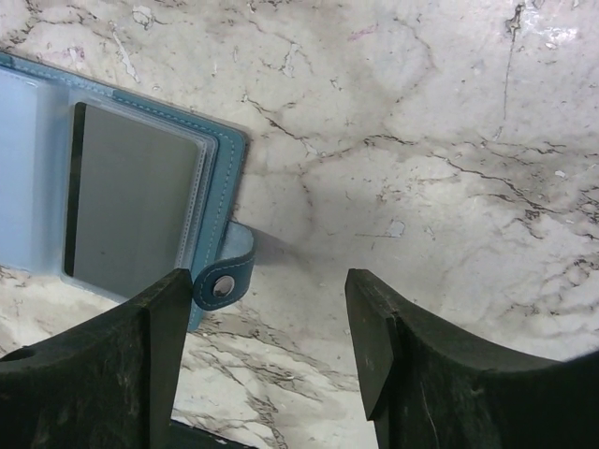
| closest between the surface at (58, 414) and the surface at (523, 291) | the surface at (58, 414) |
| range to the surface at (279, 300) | 20 centimeters |
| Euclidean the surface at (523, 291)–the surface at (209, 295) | 13 centimeters |
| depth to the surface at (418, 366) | 7 centimeters |
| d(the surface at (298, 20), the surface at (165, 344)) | 12 centimeters |
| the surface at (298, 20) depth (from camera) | 14 centimeters |
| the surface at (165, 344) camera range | 11 centimeters |
